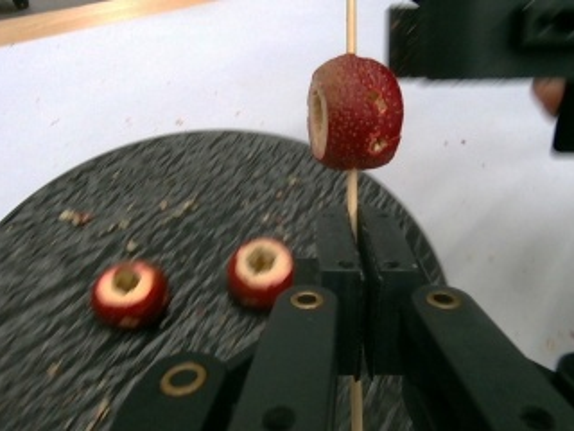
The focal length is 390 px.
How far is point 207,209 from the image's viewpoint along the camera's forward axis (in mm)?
214

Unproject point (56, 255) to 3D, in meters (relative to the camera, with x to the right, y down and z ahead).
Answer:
(-0.105, 0.018, 0.184)

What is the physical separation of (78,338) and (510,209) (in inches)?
9.83

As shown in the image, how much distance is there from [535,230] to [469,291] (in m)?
0.073

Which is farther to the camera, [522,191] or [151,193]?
[522,191]

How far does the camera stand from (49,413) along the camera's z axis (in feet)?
0.470

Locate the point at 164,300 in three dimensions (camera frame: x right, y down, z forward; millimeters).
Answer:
(-52, 36, 170)

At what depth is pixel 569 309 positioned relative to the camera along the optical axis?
197 millimetres

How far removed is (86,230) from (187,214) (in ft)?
0.157

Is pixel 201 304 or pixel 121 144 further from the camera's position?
pixel 121 144

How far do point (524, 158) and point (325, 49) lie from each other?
0.201 metres

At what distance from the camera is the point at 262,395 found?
51mm

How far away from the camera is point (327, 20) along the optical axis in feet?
1.327

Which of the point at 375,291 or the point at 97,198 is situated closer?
the point at 375,291

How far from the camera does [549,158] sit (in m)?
0.279

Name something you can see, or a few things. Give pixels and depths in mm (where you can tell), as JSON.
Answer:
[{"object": "thin wooden skewer", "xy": [348, 24]}, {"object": "dark plate", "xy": [155, 205], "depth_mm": 211}, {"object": "cored red fruit", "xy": [357, 112], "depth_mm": 78}]

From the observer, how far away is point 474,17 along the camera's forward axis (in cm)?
11.3

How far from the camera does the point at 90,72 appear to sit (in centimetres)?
31.1
